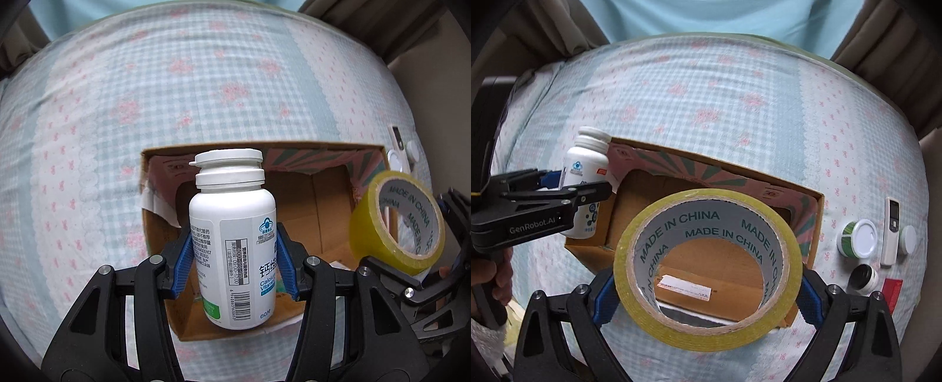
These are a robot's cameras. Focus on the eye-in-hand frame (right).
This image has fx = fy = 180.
| viewer distance to the box at [819, 223] | 17.5 centimetres |
| viewer distance to the point at [740, 208] | 10.2 centimetres |
| viewer distance to the bottle at [584, 164] | 13.1 centimetres |
| viewer distance to the yellow tape roll at [706, 332] | 6.0 centimetres |
| viewer distance to the blue checked sheet at [706, 97] | 33.3 centimetres |
| viewer distance to the point at [807, 150] | 29.5 centimetres |
| depth of the point at [692, 126] | 32.1 centimetres |
